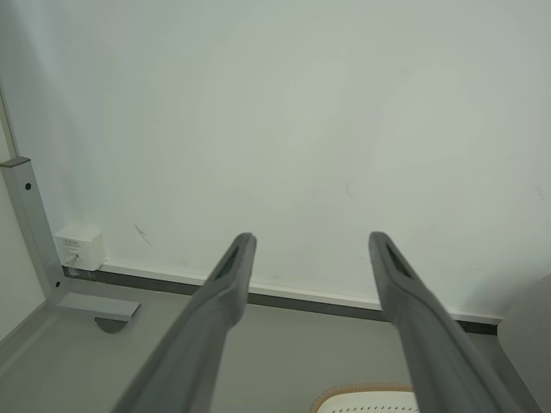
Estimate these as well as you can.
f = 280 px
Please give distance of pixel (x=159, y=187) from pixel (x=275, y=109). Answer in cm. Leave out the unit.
31.1
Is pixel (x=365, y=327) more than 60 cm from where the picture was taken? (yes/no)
Yes.
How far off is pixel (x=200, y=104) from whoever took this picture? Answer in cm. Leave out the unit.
56.2
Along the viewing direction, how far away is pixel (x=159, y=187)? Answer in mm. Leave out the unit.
646
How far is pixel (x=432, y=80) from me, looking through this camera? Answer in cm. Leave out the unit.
49.2
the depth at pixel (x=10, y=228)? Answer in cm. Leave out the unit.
51.1
